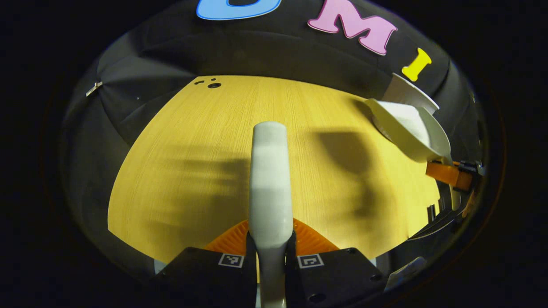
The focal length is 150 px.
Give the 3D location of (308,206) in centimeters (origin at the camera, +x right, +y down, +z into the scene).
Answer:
(5.9, 10.3, 22.4)

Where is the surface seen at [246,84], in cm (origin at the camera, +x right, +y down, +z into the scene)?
(-10.2, -30.5, 48.3)

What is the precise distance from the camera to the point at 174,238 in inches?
5.79

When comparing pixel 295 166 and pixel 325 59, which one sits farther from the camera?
pixel 325 59

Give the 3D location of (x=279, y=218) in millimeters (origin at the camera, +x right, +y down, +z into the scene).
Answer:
(5, 57, 99)

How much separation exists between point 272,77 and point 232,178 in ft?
1.769

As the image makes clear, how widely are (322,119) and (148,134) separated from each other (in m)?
0.497

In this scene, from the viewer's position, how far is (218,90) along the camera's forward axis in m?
0.431

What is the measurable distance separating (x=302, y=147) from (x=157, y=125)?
39.6 cm

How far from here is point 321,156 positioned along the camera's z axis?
300 millimetres

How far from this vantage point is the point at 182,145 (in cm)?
26.6

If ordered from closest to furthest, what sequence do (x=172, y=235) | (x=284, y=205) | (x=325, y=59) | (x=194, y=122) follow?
(x=284, y=205) → (x=172, y=235) → (x=194, y=122) → (x=325, y=59)

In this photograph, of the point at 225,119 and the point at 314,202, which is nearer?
the point at 314,202

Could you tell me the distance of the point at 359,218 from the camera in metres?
0.214

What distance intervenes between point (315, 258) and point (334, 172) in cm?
24.1

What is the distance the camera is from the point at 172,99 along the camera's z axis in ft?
1.236

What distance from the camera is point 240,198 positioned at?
8.61 inches

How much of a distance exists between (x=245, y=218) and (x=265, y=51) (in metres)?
0.608

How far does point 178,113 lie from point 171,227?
0.342 m

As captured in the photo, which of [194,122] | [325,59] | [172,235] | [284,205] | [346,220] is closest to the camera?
[284,205]

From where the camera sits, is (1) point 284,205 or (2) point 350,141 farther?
(2) point 350,141

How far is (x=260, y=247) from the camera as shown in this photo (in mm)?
87

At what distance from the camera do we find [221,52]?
0.401 metres
